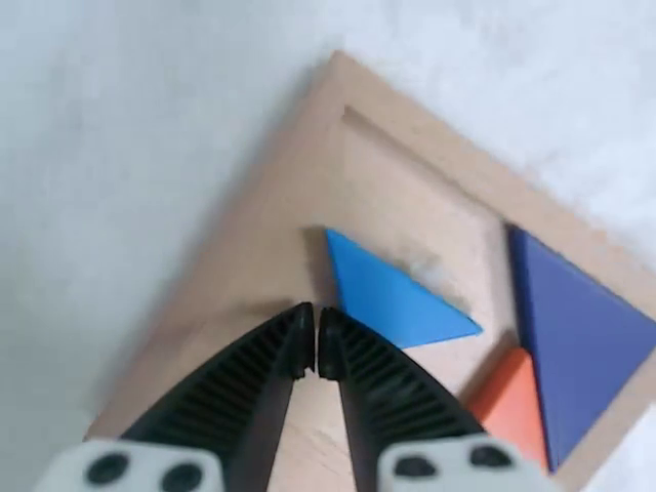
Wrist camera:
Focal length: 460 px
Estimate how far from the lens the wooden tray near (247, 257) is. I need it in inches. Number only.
5.0
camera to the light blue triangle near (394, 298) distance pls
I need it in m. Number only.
0.122
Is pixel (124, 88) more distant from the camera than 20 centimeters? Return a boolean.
false
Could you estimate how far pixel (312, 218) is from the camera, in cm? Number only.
12.6
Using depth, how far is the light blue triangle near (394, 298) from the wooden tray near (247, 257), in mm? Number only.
41
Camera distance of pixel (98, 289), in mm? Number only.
131
